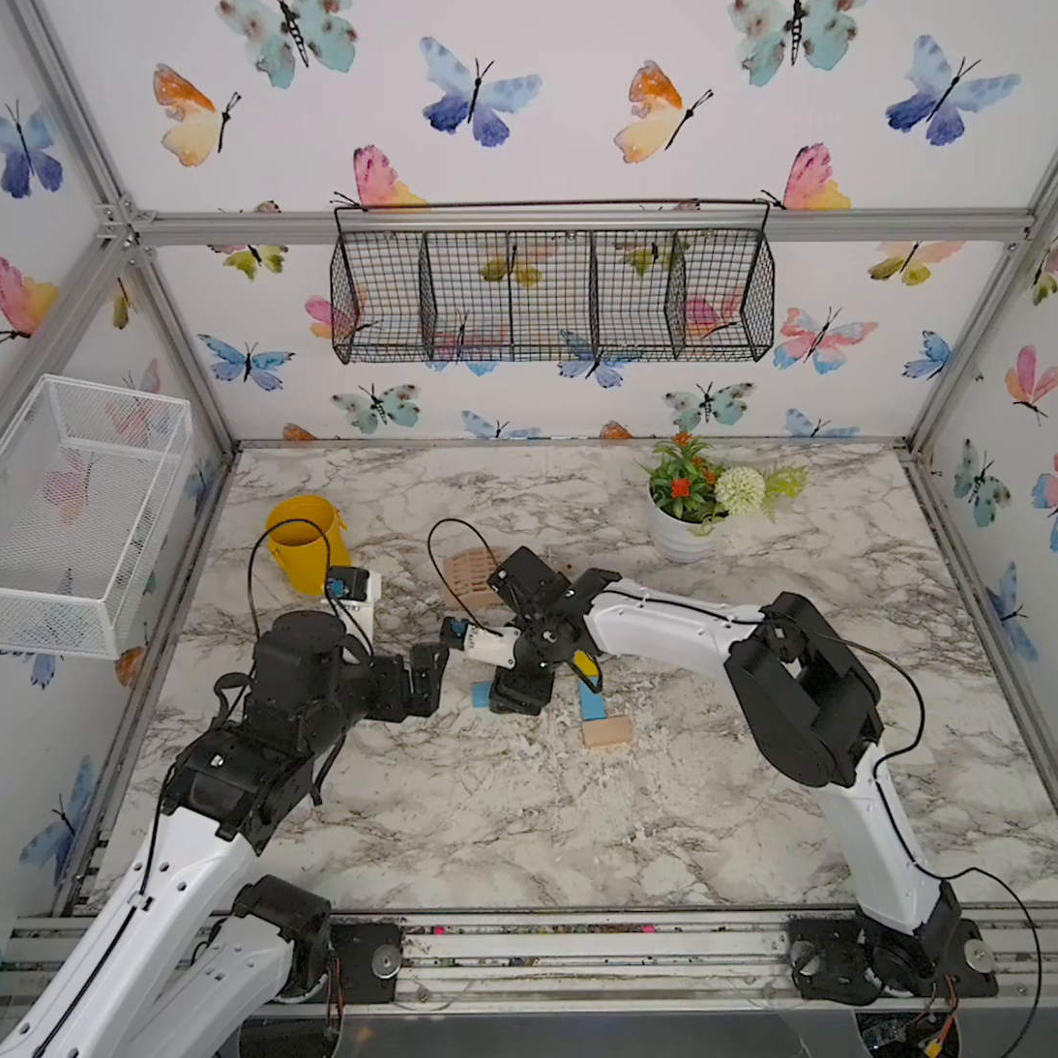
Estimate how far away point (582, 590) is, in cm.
73.4
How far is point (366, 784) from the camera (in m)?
0.880
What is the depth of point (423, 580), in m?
1.060
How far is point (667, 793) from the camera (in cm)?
86.9
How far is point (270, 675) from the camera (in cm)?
55.1
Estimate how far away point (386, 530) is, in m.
1.122
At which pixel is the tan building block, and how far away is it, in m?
(604, 729), 0.908 m
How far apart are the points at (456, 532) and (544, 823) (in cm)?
44.7
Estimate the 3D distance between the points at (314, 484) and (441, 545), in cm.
25.1
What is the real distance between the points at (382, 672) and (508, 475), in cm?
57.3
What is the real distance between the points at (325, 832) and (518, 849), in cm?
22.4
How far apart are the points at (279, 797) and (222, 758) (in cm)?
5.0
